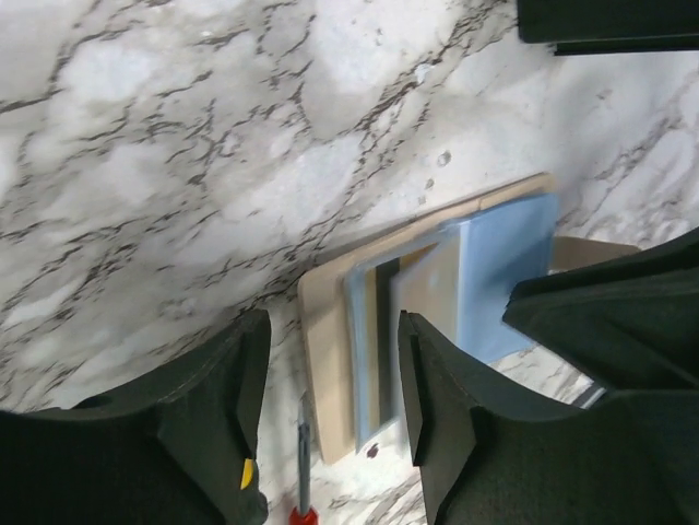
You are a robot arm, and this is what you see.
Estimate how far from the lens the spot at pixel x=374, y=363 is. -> roughly 19.1 cm
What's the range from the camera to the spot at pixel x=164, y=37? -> roughly 11.3 cm
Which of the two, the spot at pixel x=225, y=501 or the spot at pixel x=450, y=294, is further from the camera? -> the spot at pixel x=450, y=294
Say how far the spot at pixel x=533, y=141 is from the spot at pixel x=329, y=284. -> roughly 13.2 cm
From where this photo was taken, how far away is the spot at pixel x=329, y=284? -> roughly 16.6 cm
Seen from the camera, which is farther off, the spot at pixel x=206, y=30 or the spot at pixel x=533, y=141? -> the spot at pixel x=533, y=141
